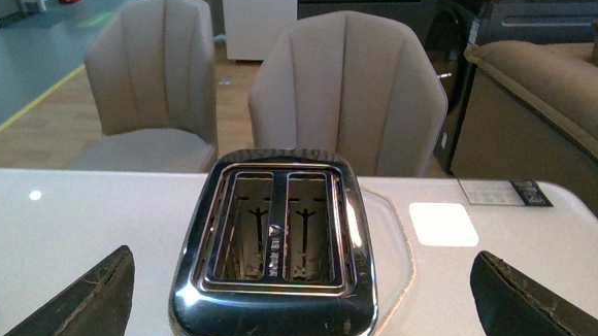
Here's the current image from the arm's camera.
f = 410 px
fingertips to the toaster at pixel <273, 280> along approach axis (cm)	14.7
